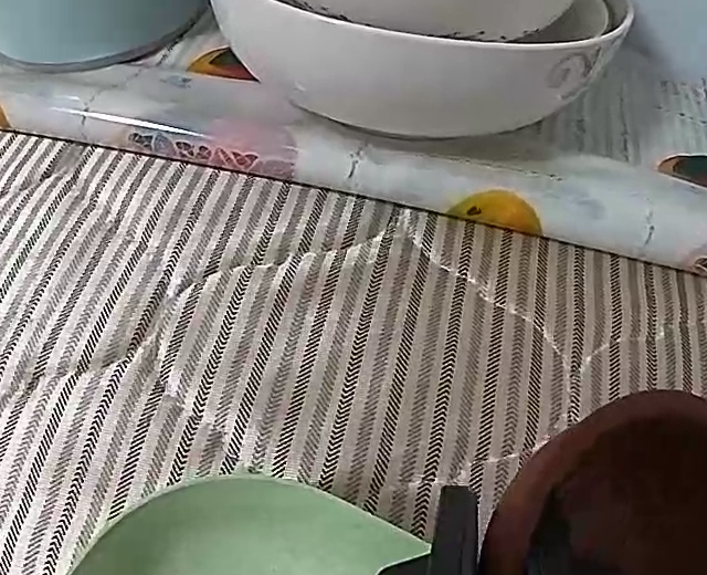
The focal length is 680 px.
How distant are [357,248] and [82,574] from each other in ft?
0.529

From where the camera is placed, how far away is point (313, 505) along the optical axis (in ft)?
0.545

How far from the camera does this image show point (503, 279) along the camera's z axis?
0.263 meters

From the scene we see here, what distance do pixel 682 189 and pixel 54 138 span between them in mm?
289

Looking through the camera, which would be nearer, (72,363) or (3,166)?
(72,363)

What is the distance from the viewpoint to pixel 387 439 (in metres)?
0.218

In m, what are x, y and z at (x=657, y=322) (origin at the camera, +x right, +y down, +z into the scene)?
(0.122, 0.013, 0.255)

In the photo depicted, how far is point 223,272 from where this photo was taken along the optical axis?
255mm

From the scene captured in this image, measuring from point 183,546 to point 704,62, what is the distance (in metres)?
0.408

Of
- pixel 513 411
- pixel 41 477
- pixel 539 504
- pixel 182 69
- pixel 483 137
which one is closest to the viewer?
pixel 539 504

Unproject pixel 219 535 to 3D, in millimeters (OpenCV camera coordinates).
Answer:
(-38, 64, 171)

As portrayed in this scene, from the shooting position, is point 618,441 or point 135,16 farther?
point 135,16

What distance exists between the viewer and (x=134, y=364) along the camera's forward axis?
0.230 metres

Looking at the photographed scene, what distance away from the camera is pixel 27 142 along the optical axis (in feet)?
0.963

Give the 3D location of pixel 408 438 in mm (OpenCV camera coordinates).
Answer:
(17, 49, 219)

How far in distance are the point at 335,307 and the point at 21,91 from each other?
188mm

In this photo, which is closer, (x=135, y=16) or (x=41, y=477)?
(x=41, y=477)

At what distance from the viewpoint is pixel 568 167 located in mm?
283

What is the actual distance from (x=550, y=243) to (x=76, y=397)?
0.195 m

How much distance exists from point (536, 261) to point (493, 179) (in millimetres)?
38

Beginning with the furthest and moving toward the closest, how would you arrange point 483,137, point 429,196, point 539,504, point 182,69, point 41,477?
point 182,69
point 483,137
point 429,196
point 41,477
point 539,504

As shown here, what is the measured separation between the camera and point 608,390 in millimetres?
234

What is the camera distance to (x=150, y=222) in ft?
0.880
